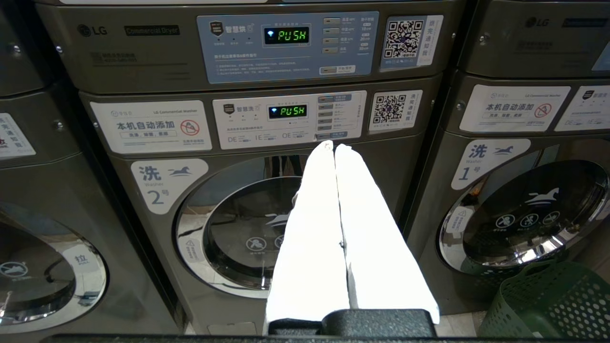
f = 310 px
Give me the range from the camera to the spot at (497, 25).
approximately 0.537 m
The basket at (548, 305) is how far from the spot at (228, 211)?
approximately 1.295 m
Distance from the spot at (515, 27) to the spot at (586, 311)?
approximately 1.106 m
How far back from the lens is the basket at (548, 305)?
approximately 1.202 m
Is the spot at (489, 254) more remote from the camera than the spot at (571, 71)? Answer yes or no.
yes
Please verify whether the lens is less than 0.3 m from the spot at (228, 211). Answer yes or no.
no
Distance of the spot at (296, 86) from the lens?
approximately 0.548 m
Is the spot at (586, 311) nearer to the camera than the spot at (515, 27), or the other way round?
the spot at (515, 27)
